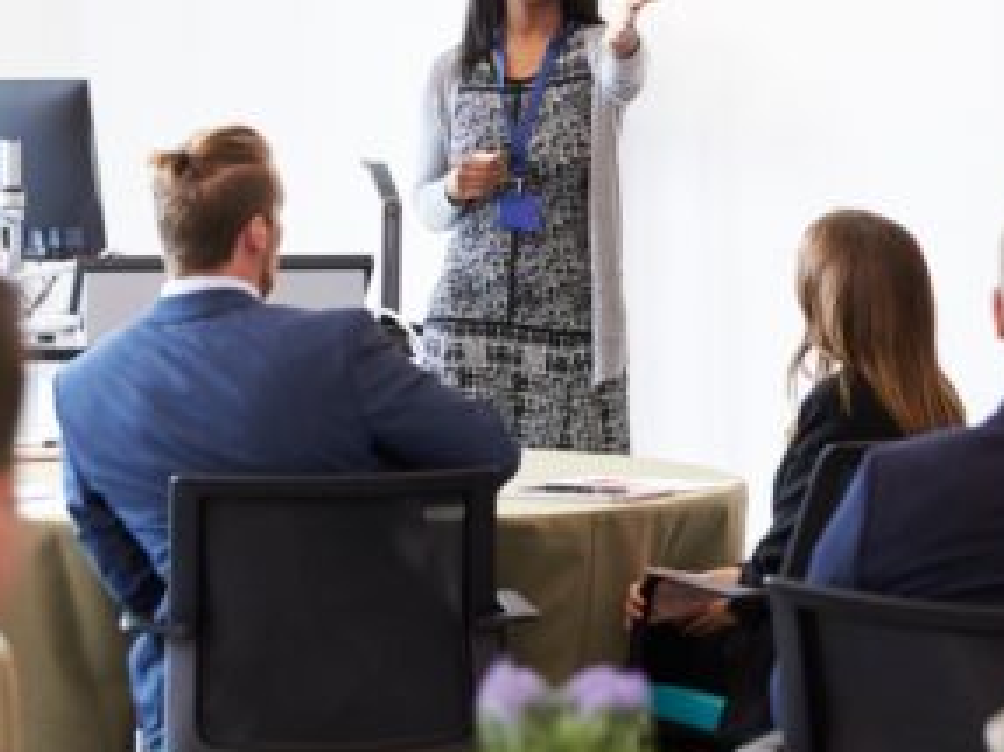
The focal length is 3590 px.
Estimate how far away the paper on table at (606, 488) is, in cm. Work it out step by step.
Edge pixels: (527, 485), (692, 491)
True size ≈ 29.3 cm
Apparent size = √((692 − 527)² + (491 − 485)²) = 165 px
Distance = focal length × true size ÷ apparent size = 3590 × 29.3 ÷ 165 = 637.5 cm
